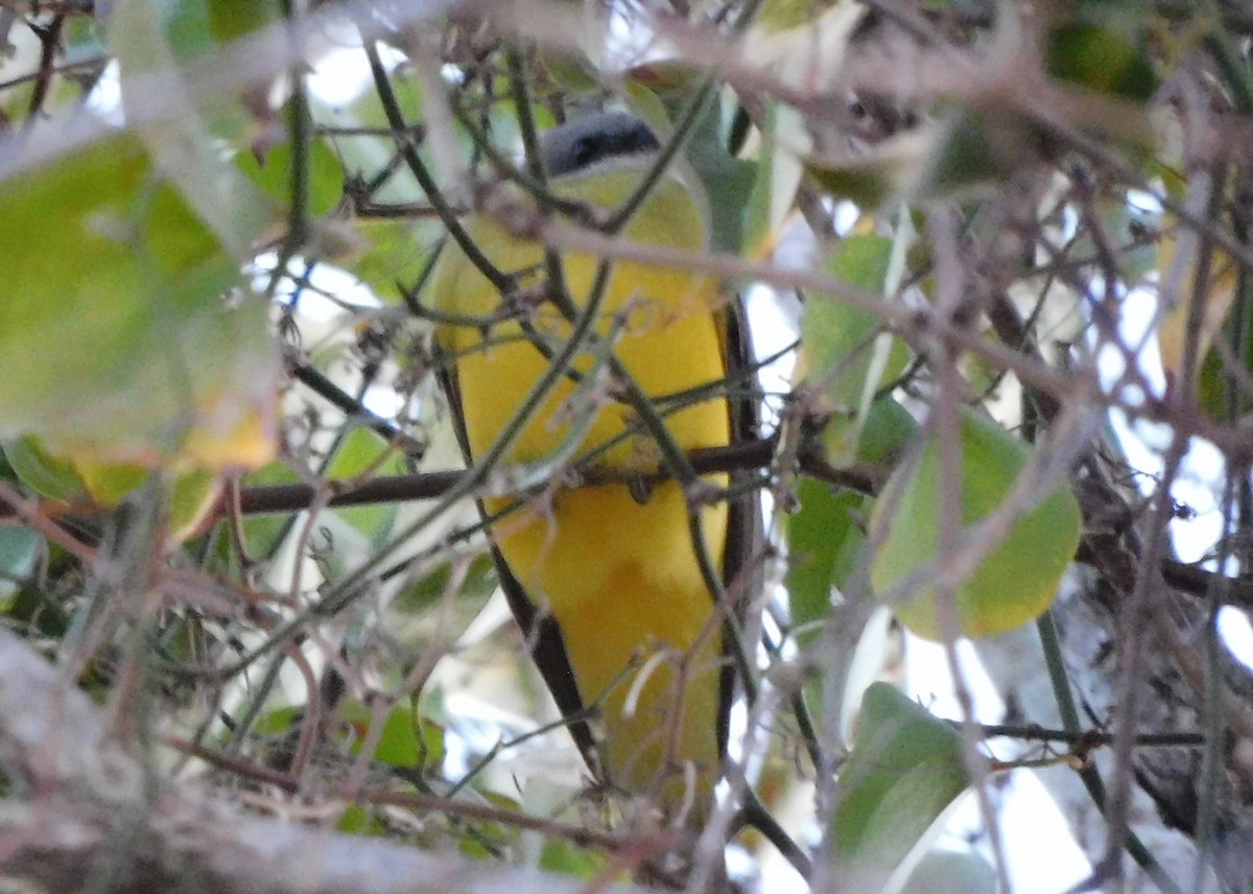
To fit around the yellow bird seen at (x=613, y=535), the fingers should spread 8.1 cm.
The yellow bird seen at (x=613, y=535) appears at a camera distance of 69.1 cm.
